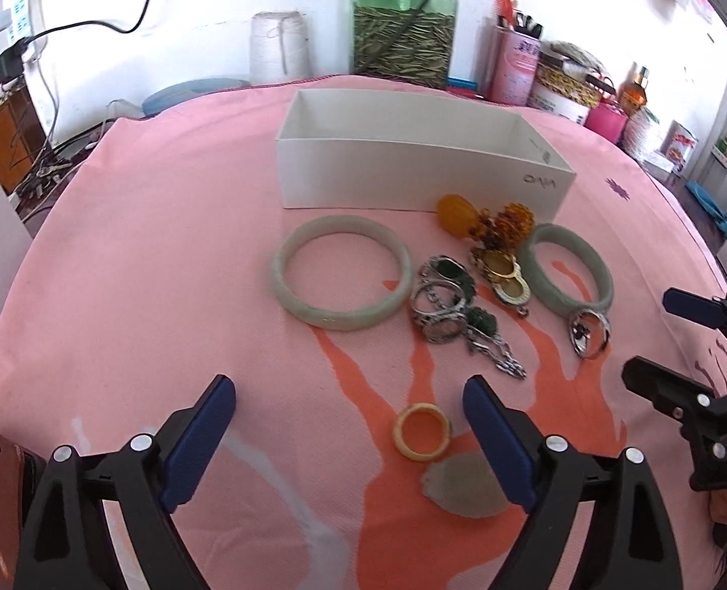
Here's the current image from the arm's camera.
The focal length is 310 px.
pixel 149,87 or pixel 203,489 nearer to camera Answer: pixel 203,489
Compute the depth of pixel 392,341 in camera coordinates. Use centimetres. Just the number. Answer: 13.2
Depth-wise, pixel 361,325 or pixel 594,167: which comes first? Answer: pixel 361,325
Can you tell me whether pixel 172,56 or pixel 450,439 is closer to the camera? Answer: pixel 450,439
